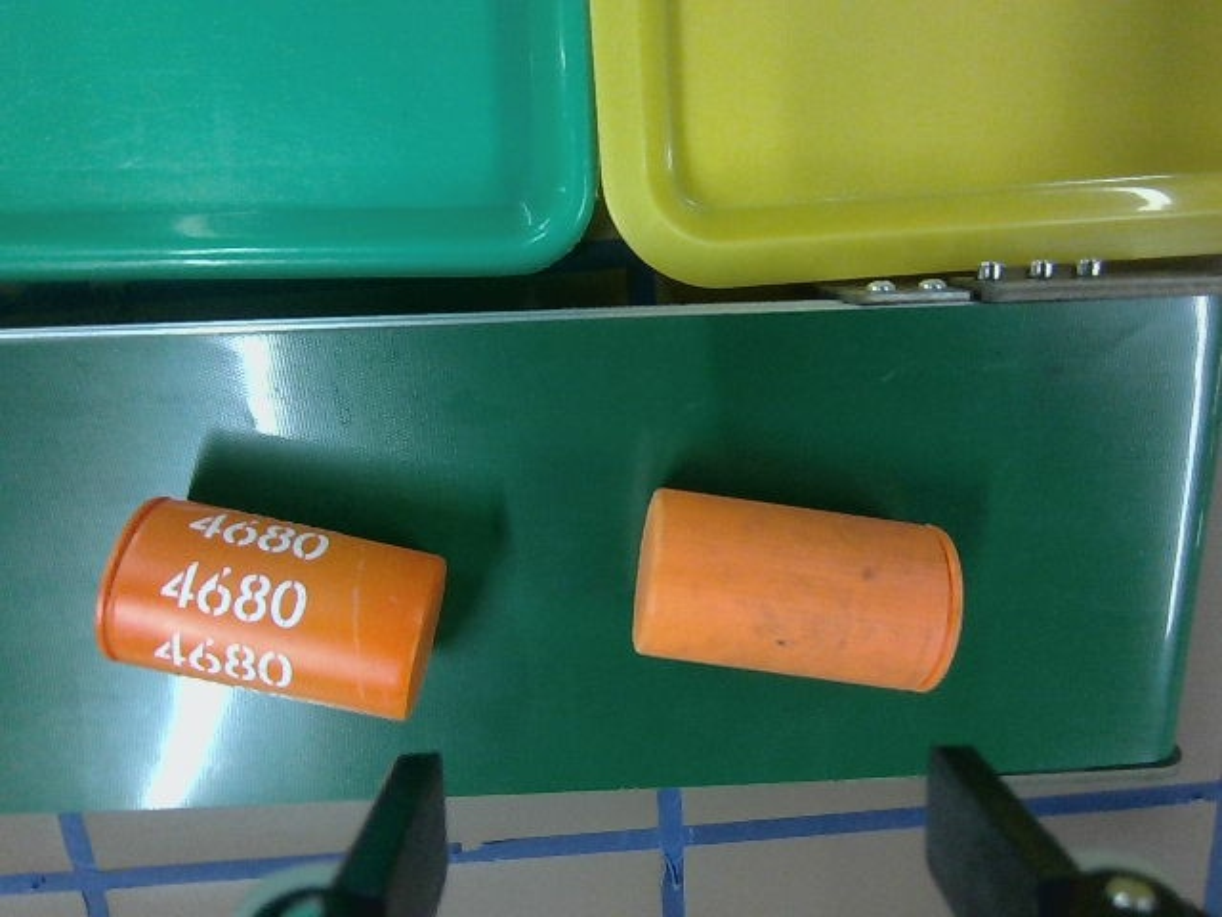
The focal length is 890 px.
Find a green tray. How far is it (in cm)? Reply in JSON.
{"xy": [503, 444], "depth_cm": 25.2}
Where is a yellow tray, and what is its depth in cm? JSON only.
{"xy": [787, 142], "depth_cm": 29.5}
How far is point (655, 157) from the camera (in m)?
0.28
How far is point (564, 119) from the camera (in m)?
0.27
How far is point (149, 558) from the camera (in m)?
0.23
